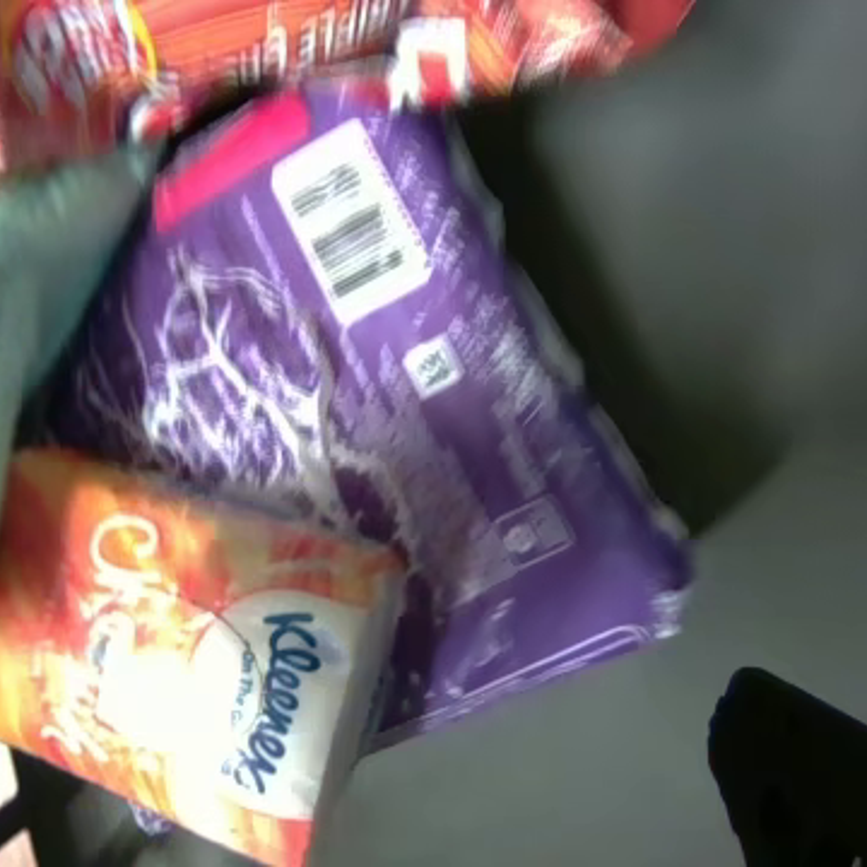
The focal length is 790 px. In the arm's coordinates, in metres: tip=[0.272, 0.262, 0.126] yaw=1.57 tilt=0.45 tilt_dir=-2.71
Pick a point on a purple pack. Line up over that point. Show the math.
Purple pack: at (316, 364)
Where the gripper would land: (365, 638)
Offset right in the image ≈ -0.012 m
Offset up in the image ≈ 0.044 m
Image right, in the arm's axes = (cos(yaw), sin(yaw)) = (cos(1.57), sin(1.57)) = (0.001, 1.000)
Image up, in the arm's axes = (-sin(yaw), cos(yaw)) = (-1.000, 0.001)
Move = offset right * image right + offset up * image up = -0.012 * (0.001, 1.000) + 0.044 * (-1.000, 0.001) = (-0.044, -0.012) m
Goal = tip + move = (0.272, 0.262) + (-0.044, -0.012) = (0.228, 0.250) m
Distance to move = sqrt((-0.044)^2 + (-0.012)^2) = 0.046 m
Lined up already (within 0.02 m)? 0.046 >= 0.02, so no
